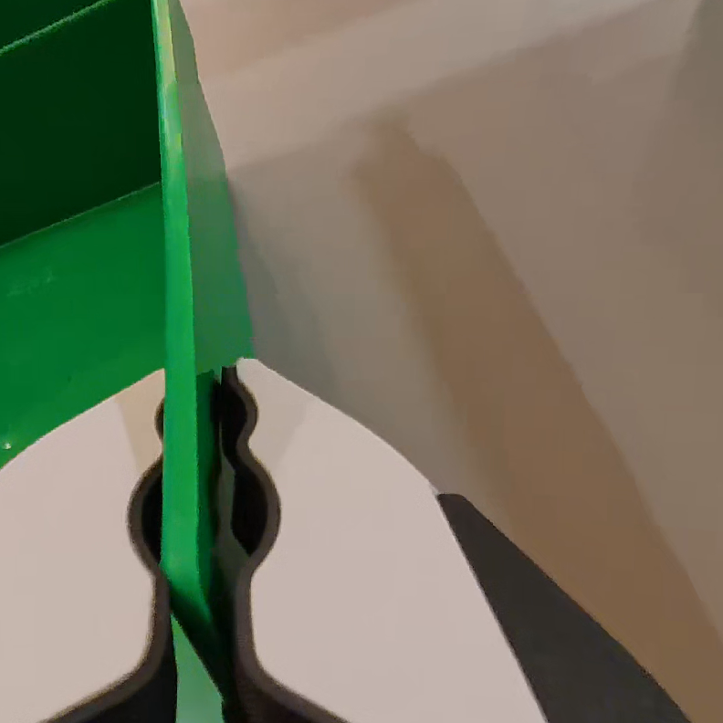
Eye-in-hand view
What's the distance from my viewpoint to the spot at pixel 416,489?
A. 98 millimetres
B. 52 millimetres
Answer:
A
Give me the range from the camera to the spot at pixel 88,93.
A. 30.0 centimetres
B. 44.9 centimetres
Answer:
A
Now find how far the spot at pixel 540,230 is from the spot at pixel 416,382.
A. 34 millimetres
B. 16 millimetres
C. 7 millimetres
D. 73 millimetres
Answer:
D
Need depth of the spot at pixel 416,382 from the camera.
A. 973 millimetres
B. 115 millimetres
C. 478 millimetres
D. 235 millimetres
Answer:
D
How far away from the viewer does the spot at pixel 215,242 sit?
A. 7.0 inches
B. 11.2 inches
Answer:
A
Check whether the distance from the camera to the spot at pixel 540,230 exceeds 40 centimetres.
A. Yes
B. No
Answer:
B
